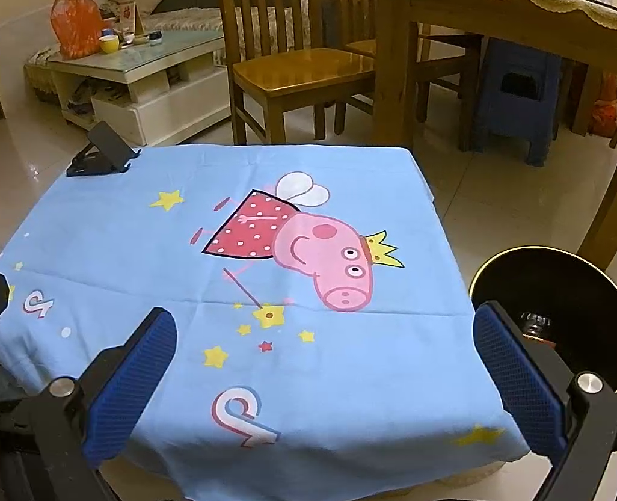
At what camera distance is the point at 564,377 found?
0.07m

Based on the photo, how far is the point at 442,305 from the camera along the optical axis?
355mm

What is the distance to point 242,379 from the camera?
30.0cm

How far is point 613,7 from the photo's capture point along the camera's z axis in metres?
0.46

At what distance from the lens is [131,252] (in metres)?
0.43

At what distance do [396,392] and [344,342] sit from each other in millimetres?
67

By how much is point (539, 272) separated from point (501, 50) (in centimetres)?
118.6

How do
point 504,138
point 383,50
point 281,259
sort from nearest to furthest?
1. point 281,259
2. point 383,50
3. point 504,138

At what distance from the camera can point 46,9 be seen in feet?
6.93

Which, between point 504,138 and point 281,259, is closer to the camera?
point 281,259

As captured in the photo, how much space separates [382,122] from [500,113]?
2.234 feet

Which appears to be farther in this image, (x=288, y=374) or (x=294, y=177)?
(x=294, y=177)

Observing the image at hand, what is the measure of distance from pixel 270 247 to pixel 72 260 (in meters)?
0.27

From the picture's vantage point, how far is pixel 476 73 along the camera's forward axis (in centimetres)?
130.2

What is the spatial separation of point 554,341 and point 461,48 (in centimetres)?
127.7

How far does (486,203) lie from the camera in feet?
4.08

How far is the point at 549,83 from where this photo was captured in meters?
1.14

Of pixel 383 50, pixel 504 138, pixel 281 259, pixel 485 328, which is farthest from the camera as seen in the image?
pixel 504 138

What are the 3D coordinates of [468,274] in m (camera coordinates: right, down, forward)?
(0.469, 0.081, 1.025)

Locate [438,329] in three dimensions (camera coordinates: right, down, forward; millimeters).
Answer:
(123, 78, 334)

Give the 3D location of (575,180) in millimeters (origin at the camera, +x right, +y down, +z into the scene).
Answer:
(1187, -275, 1316)

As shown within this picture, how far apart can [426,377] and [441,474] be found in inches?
4.29

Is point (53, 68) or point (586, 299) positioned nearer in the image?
point (586, 299)
